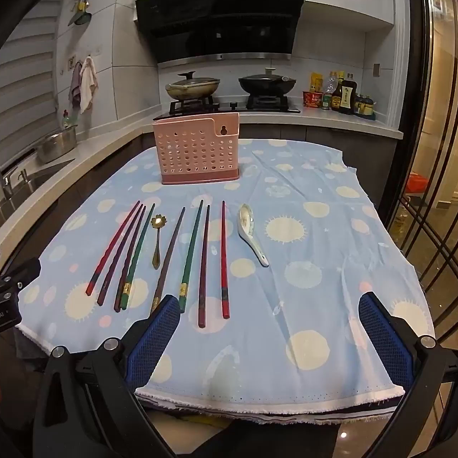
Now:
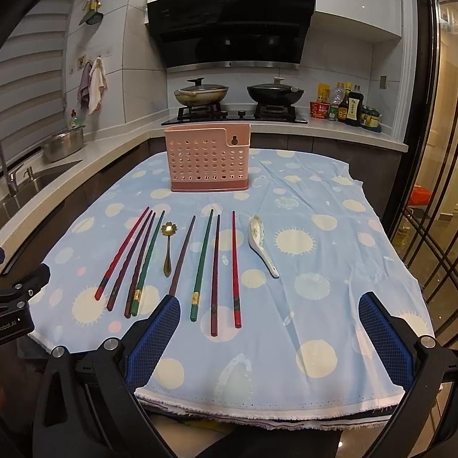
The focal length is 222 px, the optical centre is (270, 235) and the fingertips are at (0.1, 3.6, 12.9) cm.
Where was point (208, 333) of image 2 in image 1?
[196, 325]
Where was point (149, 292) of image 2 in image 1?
[138, 285]
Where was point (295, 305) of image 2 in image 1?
[285, 295]
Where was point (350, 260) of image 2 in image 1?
[343, 247]
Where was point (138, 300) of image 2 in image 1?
[128, 294]
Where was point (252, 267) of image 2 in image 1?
[241, 256]
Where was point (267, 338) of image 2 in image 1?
[256, 329]
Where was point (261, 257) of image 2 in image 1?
[250, 246]
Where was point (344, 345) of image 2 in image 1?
[337, 336]
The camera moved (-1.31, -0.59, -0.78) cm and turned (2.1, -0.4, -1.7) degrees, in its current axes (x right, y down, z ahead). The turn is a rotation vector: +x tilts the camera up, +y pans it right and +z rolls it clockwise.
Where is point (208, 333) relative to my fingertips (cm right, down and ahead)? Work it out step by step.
Match in image 1: (196, 325)
Lens distortion: too large to triangulate
Estimated depth ≈ 22.3 cm
Right of the camera ≈ -6.9 cm
Down from the camera ≈ 10.9 cm
Offset = (right, down, depth) - fingertips = (-6.9, 10.9, 22.3) - (0.1, 3.6, 12.9) = (-7.0, 7.3, 9.4) cm
Between the fingers? no
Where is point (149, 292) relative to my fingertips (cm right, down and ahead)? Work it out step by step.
Match in image 1: (138, 285)
Lens distortion: too large to triangulate
Estimated depth ≈ 25.7 cm
Right of the camera ≈ -16.1 cm
Down from the camera ≈ 7.6 cm
Offset = (right, down, depth) - fingertips = (-16.1, 7.6, 25.7) - (0.1, 3.6, 12.9) = (-16.2, 4.0, 12.8) cm
Between the fingers? no
